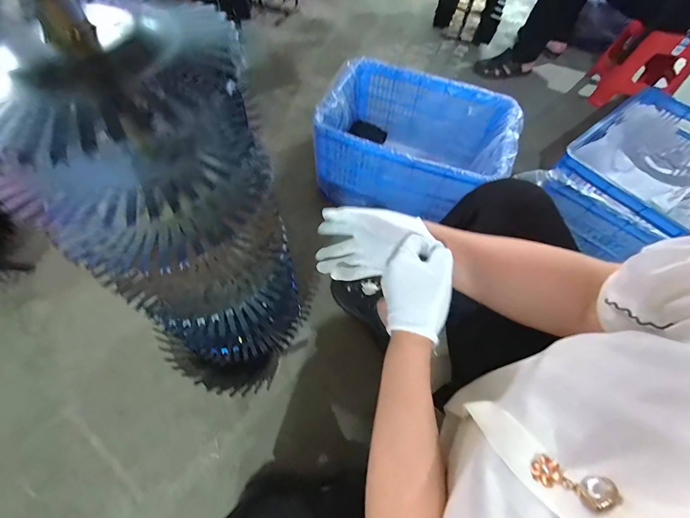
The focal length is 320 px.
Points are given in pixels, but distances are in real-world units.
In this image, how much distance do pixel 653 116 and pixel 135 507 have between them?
1879mm

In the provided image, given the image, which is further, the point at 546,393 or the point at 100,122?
the point at 100,122

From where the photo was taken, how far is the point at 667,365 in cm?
19.1

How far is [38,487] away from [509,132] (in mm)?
1269

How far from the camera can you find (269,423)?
68.7 cm

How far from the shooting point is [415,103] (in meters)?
1.004

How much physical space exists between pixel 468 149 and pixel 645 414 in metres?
0.999

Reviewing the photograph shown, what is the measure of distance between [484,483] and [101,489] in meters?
0.735

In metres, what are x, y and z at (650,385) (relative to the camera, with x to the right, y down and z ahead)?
(0.183, 0.075, 0.191)

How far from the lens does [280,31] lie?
1520 mm

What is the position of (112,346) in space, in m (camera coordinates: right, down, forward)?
(-0.530, 0.199, 0.730)

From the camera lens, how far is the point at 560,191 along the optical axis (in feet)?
2.504

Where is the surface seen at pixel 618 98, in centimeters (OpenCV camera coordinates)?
(113.3, -66.2, 132.6)

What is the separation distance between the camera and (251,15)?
142.0 cm

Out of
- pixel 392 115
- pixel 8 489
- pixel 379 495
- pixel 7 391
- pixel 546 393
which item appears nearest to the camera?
pixel 546 393

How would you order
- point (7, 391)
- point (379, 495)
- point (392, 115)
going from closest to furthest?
point (379, 495), point (7, 391), point (392, 115)

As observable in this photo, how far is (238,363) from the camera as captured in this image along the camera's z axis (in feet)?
2.012

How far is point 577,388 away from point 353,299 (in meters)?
0.569

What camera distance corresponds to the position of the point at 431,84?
0.938 m

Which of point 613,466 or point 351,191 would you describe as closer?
point 613,466

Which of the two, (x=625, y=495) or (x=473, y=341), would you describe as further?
(x=473, y=341)

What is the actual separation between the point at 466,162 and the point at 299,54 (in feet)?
3.496

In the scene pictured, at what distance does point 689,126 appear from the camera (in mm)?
1138
